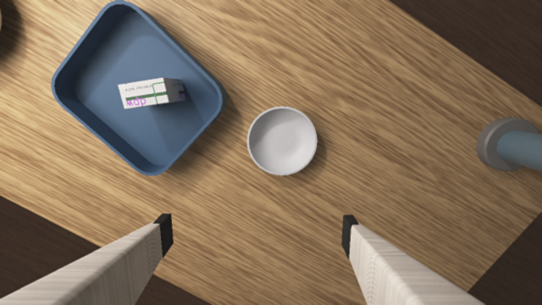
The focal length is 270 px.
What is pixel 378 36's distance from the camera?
42.9 cm

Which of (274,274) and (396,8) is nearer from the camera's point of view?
(396,8)

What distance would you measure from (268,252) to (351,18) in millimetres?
432

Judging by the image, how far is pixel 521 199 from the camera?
48.7cm

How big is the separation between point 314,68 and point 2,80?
1.715 feet

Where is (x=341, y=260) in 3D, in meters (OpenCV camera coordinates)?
(0.136, 0.208, 0.523)

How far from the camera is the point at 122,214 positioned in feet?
1.67

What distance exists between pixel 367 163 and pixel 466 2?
105.7 cm

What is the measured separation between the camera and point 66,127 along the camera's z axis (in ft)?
1.55

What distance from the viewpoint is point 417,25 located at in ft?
1.39

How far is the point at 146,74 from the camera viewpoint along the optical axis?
447mm

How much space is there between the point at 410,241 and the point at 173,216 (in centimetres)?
44.7

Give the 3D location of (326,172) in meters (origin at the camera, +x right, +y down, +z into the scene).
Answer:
(0.099, 0.035, 0.483)

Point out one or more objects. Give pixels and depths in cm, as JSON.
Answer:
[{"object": "box", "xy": [152, 92], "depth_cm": 38.1}, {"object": "tray", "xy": [131, 59], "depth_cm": 44.2}, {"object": "bowl", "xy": [282, 141], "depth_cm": 46.7}]

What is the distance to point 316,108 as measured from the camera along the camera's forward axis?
45.7 centimetres

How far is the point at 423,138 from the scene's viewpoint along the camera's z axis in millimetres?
465
